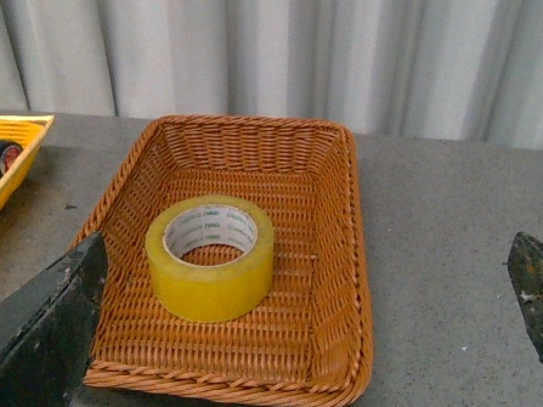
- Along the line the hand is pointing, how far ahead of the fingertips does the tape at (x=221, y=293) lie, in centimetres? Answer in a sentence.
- Measured along the approach axis, the fingertips are short of the tape at (x=221, y=293) by 19.3 cm.
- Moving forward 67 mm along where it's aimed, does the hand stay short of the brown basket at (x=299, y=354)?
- Yes.
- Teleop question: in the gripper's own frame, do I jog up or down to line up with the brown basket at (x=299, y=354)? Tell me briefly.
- Shift down.
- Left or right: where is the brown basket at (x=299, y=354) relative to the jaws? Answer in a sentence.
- The brown basket at (x=299, y=354) is positioned to the gripper's right.
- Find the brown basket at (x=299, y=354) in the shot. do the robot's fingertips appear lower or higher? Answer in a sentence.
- The robot's fingertips are higher in the shot.
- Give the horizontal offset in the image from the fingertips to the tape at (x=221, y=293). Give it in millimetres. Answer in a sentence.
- Centering the tool tip on the tape at (x=221, y=293) calls for a sideways translation of 37 mm to the left.
